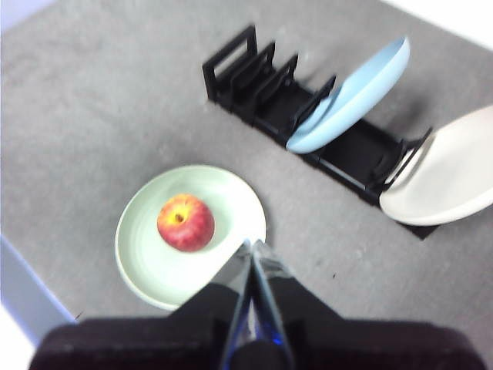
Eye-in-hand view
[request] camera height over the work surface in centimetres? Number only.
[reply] 46.0
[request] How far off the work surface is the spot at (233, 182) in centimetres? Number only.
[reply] 2.2
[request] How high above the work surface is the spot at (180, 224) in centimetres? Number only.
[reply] 6.7
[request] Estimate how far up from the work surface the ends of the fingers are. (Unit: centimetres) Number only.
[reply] 33.0
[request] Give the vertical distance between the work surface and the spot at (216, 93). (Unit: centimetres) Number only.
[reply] 2.2
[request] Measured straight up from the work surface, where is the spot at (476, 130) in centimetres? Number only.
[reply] 8.7
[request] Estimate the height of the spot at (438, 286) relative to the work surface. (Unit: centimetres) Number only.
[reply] 0.0
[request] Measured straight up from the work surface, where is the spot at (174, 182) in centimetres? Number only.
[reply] 1.8
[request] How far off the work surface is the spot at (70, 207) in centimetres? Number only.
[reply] 0.0
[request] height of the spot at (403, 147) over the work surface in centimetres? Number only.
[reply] 3.2
